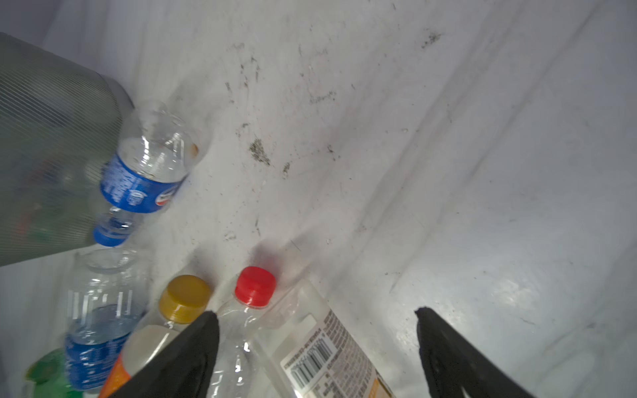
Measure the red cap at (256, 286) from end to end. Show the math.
True span ≈ 3.0 cm
Edges: (238, 279), (272, 294)
Apparent span = √((272 − 238)² + (294 − 279)²) = 37 px
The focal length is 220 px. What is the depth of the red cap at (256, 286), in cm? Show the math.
Distance = focal length × true span / apparent span = 220 × 3.0 / 37 = 17.8 cm
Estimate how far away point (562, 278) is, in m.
0.129
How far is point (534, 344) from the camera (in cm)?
13.5
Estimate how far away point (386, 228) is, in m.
0.165
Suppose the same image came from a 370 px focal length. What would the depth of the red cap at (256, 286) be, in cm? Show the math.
Distance = focal length × true span / apparent span = 370 × 3.0 / 37 = 30.0 cm
